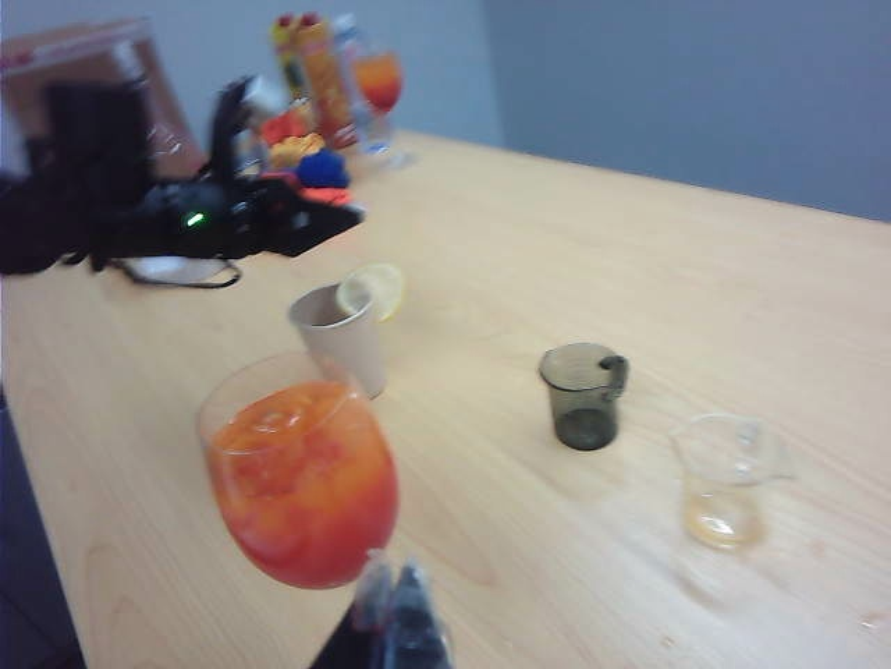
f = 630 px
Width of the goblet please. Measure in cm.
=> 7.2 centimetres
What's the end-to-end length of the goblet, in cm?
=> 10.0 centimetres
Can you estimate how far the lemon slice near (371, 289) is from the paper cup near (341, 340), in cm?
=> 5.5 centimetres
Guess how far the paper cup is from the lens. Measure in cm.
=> 52.0 centimetres
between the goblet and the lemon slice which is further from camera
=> The lemon slice
